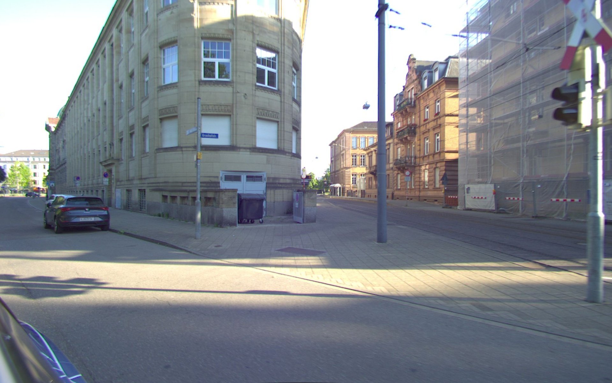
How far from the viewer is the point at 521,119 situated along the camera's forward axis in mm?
19368

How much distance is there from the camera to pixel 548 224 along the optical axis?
564 inches

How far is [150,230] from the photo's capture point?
42.4 ft

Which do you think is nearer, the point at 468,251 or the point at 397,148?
the point at 468,251

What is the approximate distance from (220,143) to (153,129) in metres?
4.55

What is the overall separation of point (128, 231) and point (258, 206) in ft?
18.4

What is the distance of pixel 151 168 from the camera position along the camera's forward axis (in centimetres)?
1951

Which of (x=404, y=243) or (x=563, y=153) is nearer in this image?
(x=404, y=243)

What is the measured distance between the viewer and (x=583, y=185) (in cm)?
1712

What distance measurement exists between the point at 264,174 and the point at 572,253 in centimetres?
1456

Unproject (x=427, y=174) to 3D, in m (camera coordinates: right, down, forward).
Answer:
(14.24, -1.75, 35.87)

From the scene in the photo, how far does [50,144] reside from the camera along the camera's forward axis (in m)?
78.3

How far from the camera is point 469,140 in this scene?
81.0 feet

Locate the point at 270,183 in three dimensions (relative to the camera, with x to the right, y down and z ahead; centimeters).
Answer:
(-183, -40, 1915)

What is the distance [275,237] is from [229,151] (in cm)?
875

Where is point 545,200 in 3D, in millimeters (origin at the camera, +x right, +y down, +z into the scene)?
(14923, 600, 19447)

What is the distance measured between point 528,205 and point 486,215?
146 inches

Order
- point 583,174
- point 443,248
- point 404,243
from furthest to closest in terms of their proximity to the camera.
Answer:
point 583,174 > point 404,243 > point 443,248

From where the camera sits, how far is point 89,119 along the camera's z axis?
38.5 m

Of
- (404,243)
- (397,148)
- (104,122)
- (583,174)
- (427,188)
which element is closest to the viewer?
(404,243)

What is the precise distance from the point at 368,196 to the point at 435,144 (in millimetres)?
25992

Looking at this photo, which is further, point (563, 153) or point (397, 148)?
point (397, 148)

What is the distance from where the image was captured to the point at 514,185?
1995 cm
